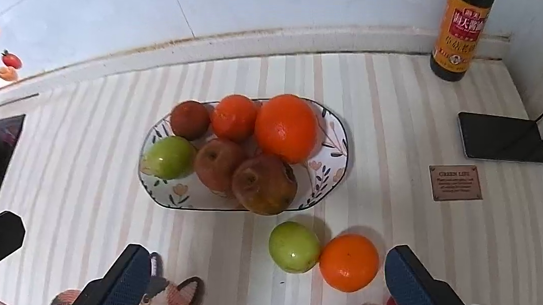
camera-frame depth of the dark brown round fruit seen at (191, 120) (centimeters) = 39.0
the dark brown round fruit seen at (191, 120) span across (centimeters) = 5.5
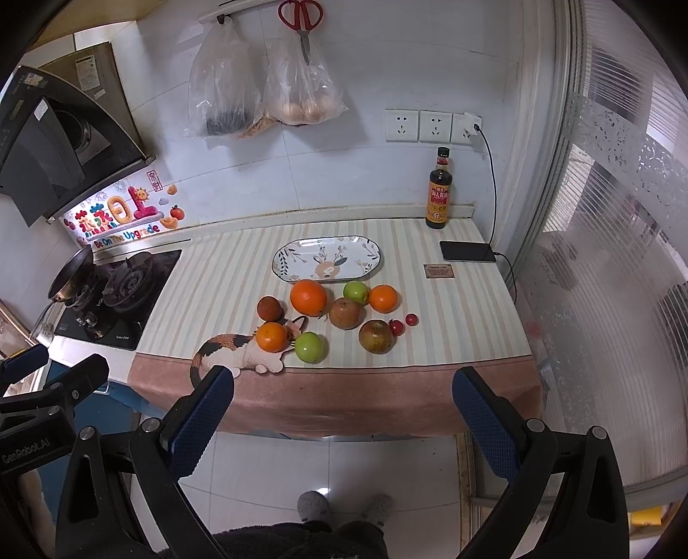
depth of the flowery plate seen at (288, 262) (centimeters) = 69.1
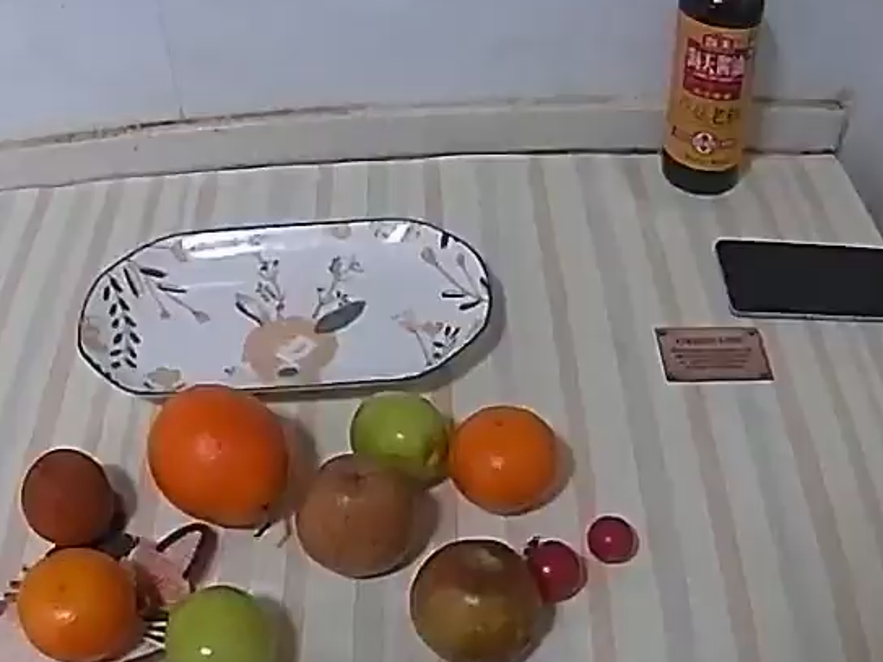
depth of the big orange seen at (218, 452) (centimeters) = 54.4
